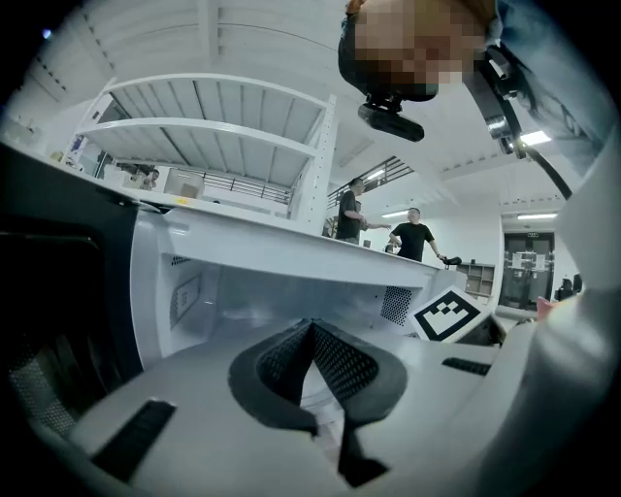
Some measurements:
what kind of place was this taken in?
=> it's a big indoor room with a high white ceiling, like a workshop or lab.
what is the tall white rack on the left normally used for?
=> it's normally used for storing things on its shelves.
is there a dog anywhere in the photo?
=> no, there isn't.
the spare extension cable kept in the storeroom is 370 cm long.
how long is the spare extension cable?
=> it's 370 cm long.
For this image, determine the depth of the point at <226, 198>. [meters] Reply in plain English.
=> I'd say 5.16 m.
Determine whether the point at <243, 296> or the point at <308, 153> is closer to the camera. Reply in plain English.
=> The point at <243, 296> is nearer.
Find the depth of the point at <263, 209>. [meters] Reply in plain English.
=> About 5.71 m.
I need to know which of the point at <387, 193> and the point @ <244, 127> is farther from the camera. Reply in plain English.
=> My answer is the point at <387, 193>.
